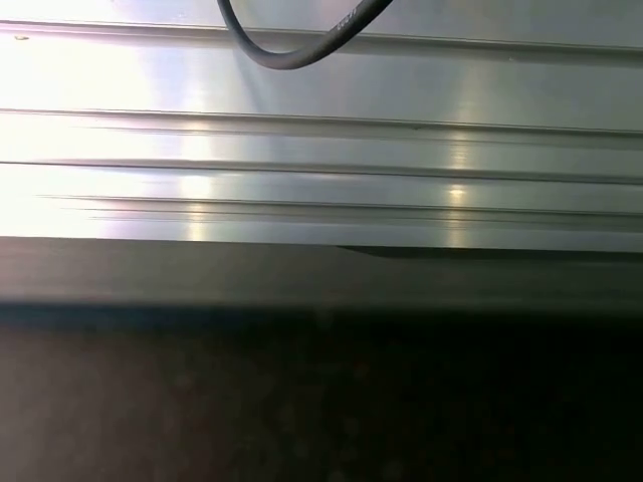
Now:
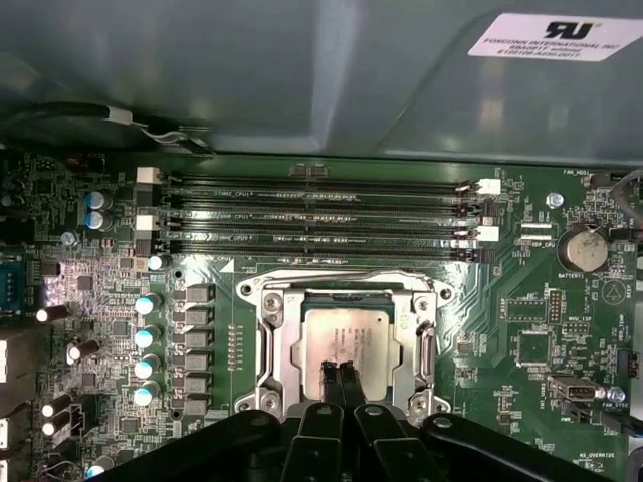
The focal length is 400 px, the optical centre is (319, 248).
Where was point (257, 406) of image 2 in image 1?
out of view
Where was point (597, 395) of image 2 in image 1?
out of view
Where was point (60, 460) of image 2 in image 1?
out of view
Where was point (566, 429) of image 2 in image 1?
out of view
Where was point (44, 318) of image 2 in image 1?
out of view
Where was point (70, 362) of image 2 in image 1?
out of view
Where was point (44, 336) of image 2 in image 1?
out of view
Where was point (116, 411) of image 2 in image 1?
out of view
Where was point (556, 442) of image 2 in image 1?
out of view
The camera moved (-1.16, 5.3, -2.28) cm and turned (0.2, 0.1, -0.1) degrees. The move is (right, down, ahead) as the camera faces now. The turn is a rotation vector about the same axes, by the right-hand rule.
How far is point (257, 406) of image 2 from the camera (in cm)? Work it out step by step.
In image 1: out of view, so can't triangulate
Depth ≈ 18.6 cm
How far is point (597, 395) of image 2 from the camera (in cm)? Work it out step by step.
In image 1: out of view, so can't triangulate
Depth ≈ 18.3 cm
